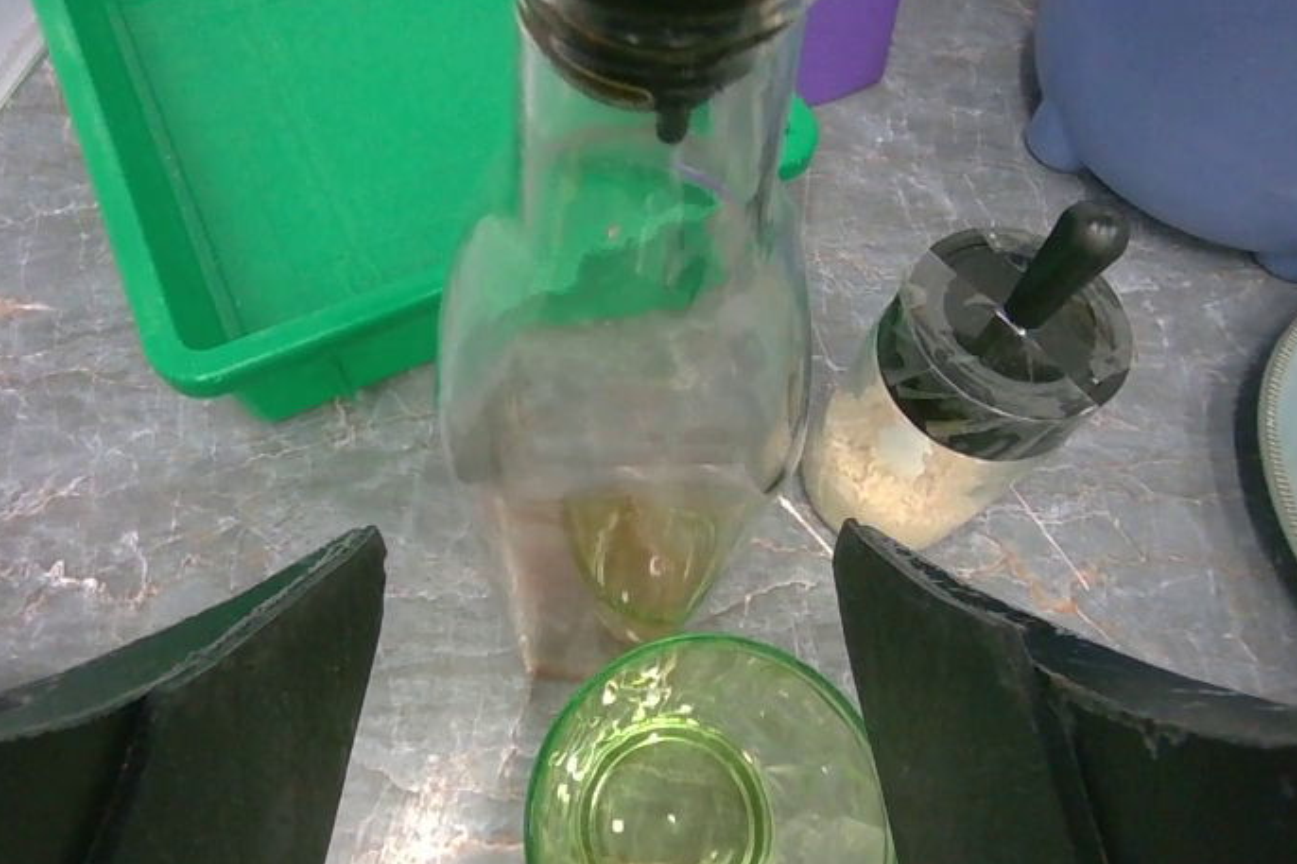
If a pointer landed on the bottle at (622, 365) when it was meant for the shaker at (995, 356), which direction would correct it, right or left? right
Taking x to grow rightward, would the offset dx = x_object - x_centre for the shaker be negative or positive? positive
